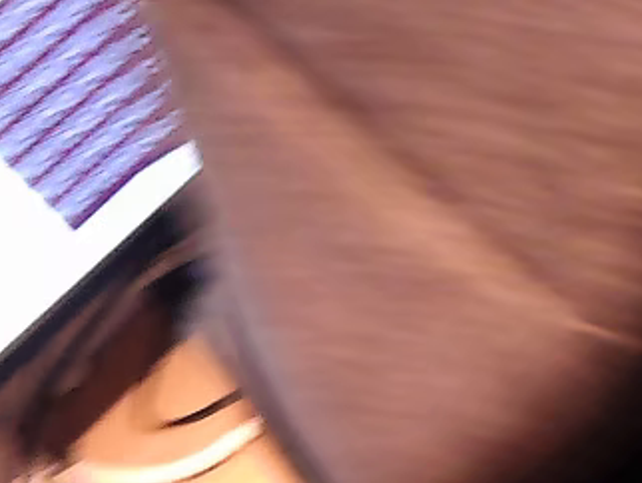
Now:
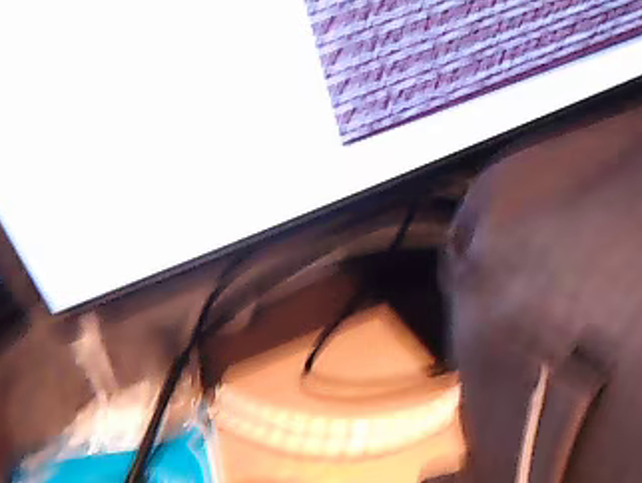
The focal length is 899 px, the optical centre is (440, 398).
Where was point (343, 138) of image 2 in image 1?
[70, 224]
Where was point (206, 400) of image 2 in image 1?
[66, 461]
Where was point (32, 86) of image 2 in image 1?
out of view
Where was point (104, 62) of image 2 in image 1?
out of view
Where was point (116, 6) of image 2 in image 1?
out of view
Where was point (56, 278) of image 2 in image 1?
out of view
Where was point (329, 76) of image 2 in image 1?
[32, 178]
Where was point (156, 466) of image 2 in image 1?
out of view
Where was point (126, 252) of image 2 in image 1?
out of view
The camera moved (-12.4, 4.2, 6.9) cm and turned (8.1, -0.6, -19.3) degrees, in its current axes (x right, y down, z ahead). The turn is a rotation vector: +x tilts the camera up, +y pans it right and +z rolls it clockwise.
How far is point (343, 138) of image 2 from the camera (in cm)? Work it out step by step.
Same point in image 1: (70, 224)
Lens distortion: small
Corrected for the turn = (70, 224) rotated by (-8.1, 0.6, 19.3) degrees = (145, 244)
Disparity in x = 145 - 343 = -198 px
Pixels from centre = 145 - 440 = -295 px
Depth = (focal length × move right - pixels from centre × move ahead) / disparity = (899 × (-12.4) - (-295) × 6.9) / (-198) = (-11147.6 - (-2035.5)) / (-198) = -9112.1 / (-198) = 46.0 cm
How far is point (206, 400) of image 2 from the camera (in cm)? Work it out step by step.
Same point in image 1: (66, 461)
Lens distortion: small
Corrected for the turn = (66, 461) rotated by (-8.1, 0.6, 19.3) degrees = (52, 460)
Disparity in x = 52 - 206 = -154 px
Pixels from centre = 52 - 440 = -388 px
Depth = (focal length × move right - pixels from centre × move ahead) / disparity = (899 × (-12.4) - (-388) × 6.9) / (-154) = (-11147.6 - (-2677.2)) / (-154) = -8470.4 / (-154) = 55.0 cm
